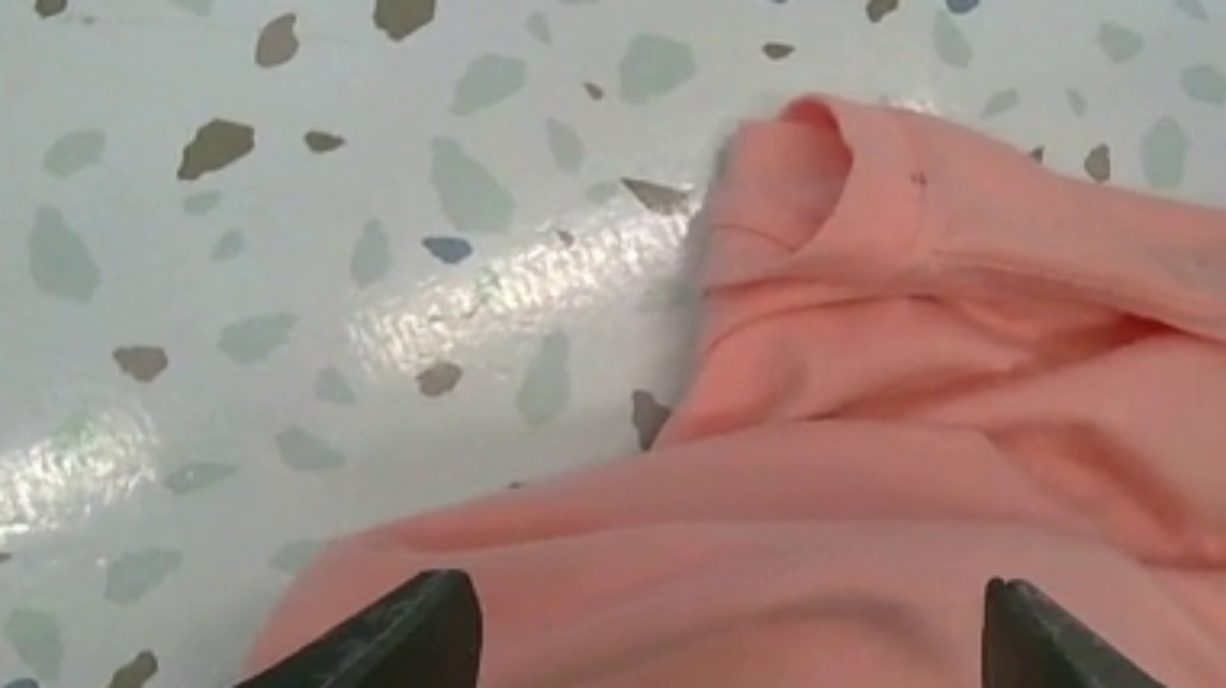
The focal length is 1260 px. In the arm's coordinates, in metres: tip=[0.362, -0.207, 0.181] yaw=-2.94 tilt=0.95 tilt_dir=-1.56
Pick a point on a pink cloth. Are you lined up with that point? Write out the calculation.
Pink cloth: pixel (1214, 425)
Going straight down, the gripper lands at: (634, 569)
Error right in the picture ≈ 0.162 m
Error up in the picture ≈ 0.032 m
Picture right, in the arm's axes = (cos(yaw), sin(yaw)) = (cos(-2.94), sin(-2.94)) = (-0.980, -0.200)
Picture up, in the arm's axes = (-sin(yaw), cos(yaw)) = (0.200, -0.980)
Move = error right × picture right + error up × picture up = 0.162 × (-0.980, -0.200) + 0.032 × (0.200, -0.980) = (-0.152, -0.064) m
New position = tip + move = (0.362, -0.207) + (-0.152, -0.064) = (0.210, -0.271) m
Length of the move = √((-0.152)² + (-0.064)²) = 0.165 m
Lined up (within 0.02 m)? 0.165 ≥ 0.02, so no
